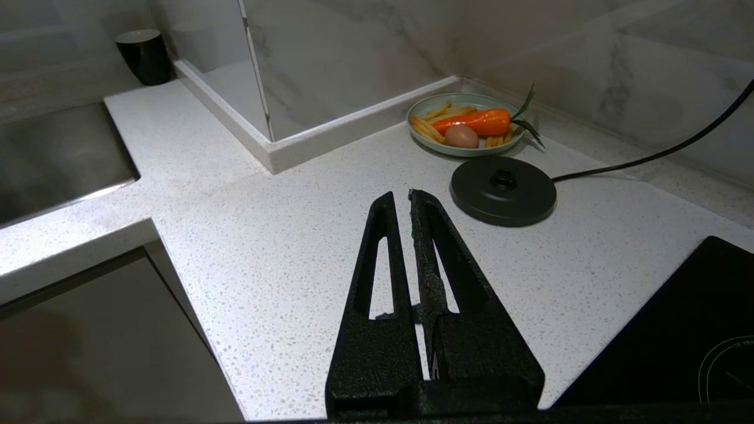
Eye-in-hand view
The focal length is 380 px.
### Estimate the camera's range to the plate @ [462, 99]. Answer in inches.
27.2 inches

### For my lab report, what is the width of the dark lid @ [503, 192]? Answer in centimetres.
13.6 centimetres

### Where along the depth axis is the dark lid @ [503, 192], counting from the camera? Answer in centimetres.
50.0 centimetres

